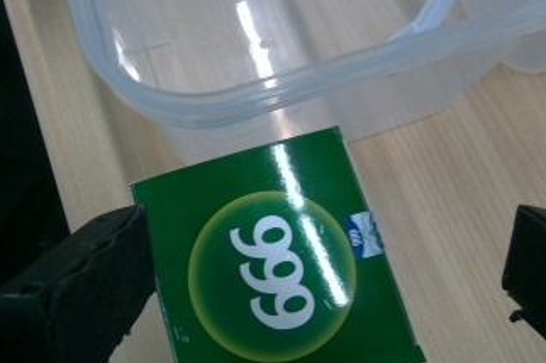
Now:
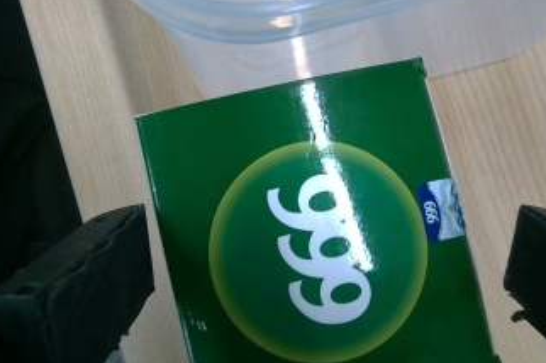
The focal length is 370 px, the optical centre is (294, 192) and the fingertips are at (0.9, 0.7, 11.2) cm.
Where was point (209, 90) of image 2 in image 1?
[188, 160]
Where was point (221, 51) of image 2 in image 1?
[196, 133]
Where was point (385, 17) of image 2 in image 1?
[329, 93]
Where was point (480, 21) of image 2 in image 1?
[406, 88]
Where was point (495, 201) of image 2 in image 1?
[436, 231]
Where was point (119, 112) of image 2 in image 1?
[114, 182]
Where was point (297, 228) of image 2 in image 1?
[253, 257]
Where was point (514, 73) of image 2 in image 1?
[438, 126]
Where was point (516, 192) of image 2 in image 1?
[453, 222]
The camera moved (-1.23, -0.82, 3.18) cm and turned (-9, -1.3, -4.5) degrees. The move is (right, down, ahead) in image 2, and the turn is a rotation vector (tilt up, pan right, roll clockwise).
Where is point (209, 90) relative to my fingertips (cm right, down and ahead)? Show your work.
Match in image 1: (188, 160)
Lens distortion: small, but the point shifts too little to triangulate reliably
Estimated depth ≈ 16.9 cm
Right of the camera = (x - centre x) × depth / focal length = (209 - 294) × 16.9 / 370 = -3.9 cm
Down from the camera = (y - centre y) × depth / focal length = (90 - 192) × 16.9 / 370 = -4.7 cm
Offset = (right, down, depth) - fingertips = (-3.9, -4.7, 16.9) - (0.9, 0.7, 11.2) = (-4.8, -5.4, 5.7) cm
Between the fingers? no
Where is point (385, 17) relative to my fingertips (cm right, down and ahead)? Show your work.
Match in image 1: (329, 93)
Lens distortion: small
Corrected for the turn = (329, 93) rotated by (9, 1.3, 4.5) degrees = (350, 31)
Disparity in x = 350 - 385 = -35 px
Pixels from centre = 350 - 294 = 56 px
Depth = (focal length × move right - pixels from centre × move ahead) / disparity = (370 × (-1.23) - 56 × 3.18) / (-35) = (-455.1 - 178.08) / (-35) = -633.18 / (-35) = 18.1 cm
Right of the camera = (x - centre x) × depth / focal length = (385 - 294) × 18.1 / 370 = 4.5 cm
Down from the camera = (y - centre y) × depth / focal length = (17 - 192) × 18.1 / 370 = -8.6 cm
Offset = (right, down, depth) - fingertips = (4.5, -8.6, 18.1) - (0.9, 0.7, 11.2) = (3.6, -9.3, 6.9) cm
Between the fingers? no
